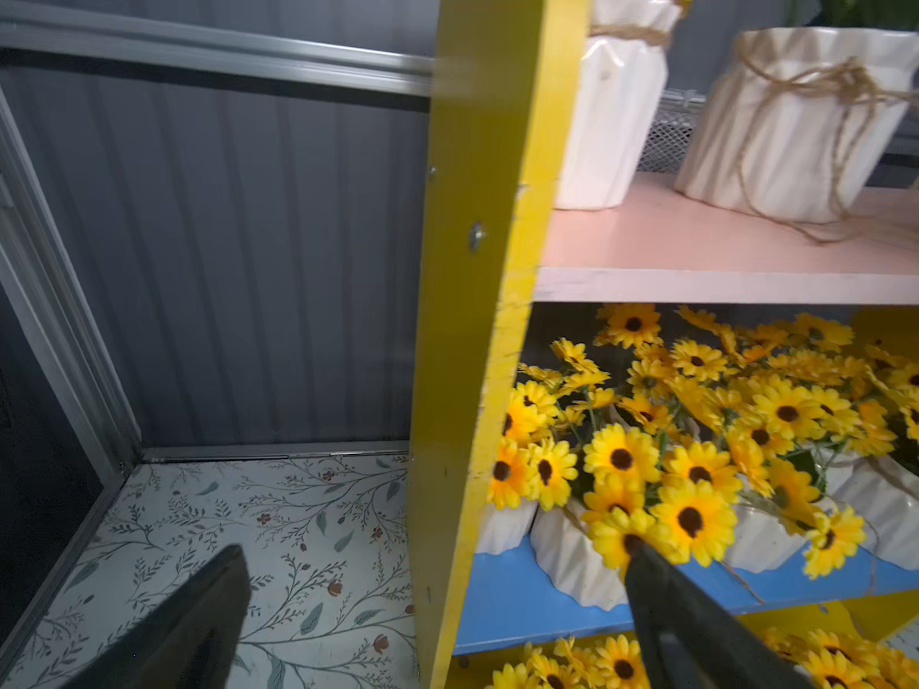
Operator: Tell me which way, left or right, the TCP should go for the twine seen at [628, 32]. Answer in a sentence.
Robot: With the gripper as reference, the twine seen at [628, 32] sits to the right.
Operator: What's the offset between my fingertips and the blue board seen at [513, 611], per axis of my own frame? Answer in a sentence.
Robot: Measured from the fingertips in the gripper frame, the blue board lies 5.9 centimeters right, 21.0 centimeters down and 11.1 centimeters forward.
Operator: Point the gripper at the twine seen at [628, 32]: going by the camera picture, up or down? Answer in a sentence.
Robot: Judging by the wrist camera, the tool tip reaches alignment with the twine seen at [628, 32] by moving up.
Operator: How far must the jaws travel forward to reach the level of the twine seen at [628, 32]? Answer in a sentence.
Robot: The gripper's remaining advance to be level with the twine seen at [628, 32] is 13.1 centimeters.
